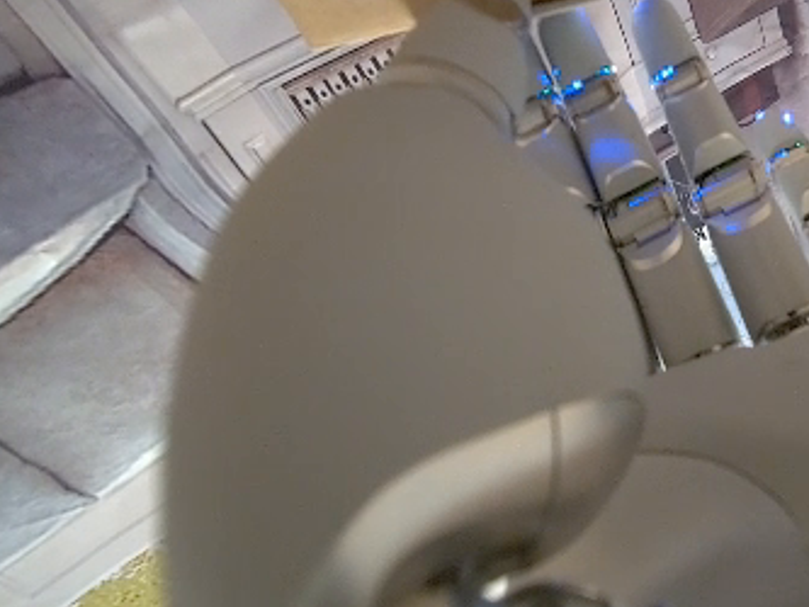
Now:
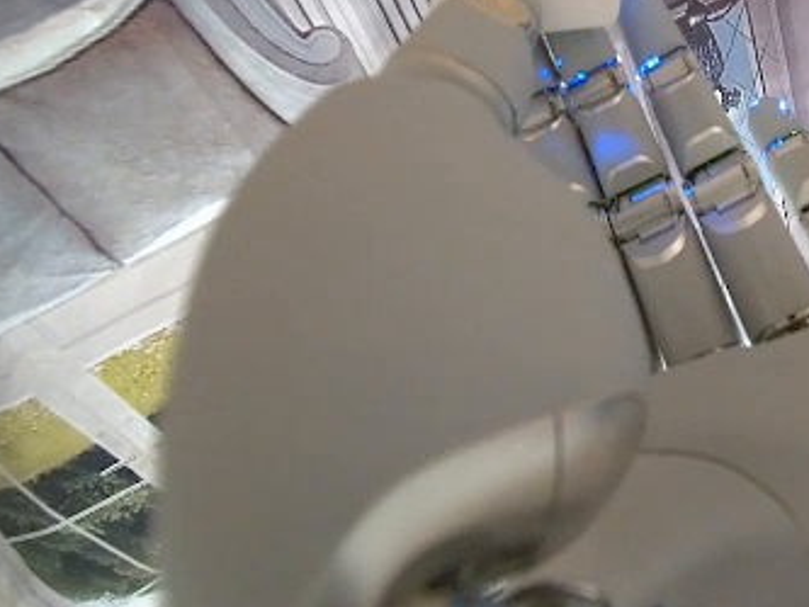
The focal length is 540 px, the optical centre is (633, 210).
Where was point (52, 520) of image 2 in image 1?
out of view
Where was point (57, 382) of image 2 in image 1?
out of view
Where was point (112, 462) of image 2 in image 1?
out of view
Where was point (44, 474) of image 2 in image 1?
out of view
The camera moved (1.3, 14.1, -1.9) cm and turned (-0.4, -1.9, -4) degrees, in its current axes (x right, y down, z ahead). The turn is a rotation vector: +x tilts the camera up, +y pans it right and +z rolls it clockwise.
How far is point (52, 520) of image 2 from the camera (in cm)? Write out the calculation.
Match in image 1: out of view, so can't triangulate
Depth ≈ 54.0 cm
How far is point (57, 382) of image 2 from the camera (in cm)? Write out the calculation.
Match in image 1: out of view, so can't triangulate
Depth ≈ 49.1 cm
